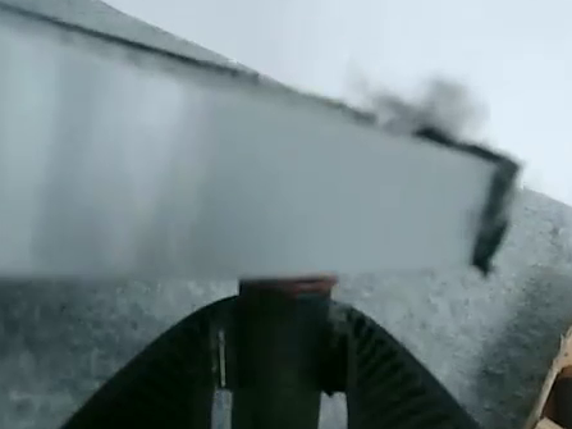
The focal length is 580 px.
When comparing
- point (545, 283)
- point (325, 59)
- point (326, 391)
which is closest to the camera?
point (326, 391)

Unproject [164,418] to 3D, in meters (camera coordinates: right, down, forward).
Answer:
(-0.019, 0.031, 0.091)

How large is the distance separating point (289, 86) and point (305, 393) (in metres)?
0.452

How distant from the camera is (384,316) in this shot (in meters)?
0.314

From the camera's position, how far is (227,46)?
57.4 centimetres

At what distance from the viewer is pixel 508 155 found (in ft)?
1.499

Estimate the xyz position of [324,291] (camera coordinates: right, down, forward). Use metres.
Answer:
(0.008, 0.016, 0.117)

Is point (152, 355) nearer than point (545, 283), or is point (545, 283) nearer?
point (152, 355)

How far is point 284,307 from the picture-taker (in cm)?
11.4

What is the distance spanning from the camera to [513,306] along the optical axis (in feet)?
1.116

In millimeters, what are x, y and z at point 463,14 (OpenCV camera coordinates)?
(136, -153, 434)

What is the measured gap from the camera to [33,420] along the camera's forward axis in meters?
0.235

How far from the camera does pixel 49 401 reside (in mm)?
243

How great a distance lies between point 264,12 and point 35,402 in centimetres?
40.1

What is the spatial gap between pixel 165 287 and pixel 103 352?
5.0 cm

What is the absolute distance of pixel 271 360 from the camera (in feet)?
0.382

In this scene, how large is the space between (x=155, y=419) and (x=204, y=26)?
0.541 meters

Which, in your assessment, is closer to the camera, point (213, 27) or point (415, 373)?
point (415, 373)

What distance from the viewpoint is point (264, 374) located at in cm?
11.7

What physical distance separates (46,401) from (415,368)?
19.1 cm

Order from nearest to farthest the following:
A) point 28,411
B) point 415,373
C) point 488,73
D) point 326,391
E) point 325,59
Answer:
1. point 415,373
2. point 326,391
3. point 28,411
4. point 488,73
5. point 325,59

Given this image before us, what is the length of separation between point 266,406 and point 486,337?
0.229 meters

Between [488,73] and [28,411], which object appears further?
[488,73]
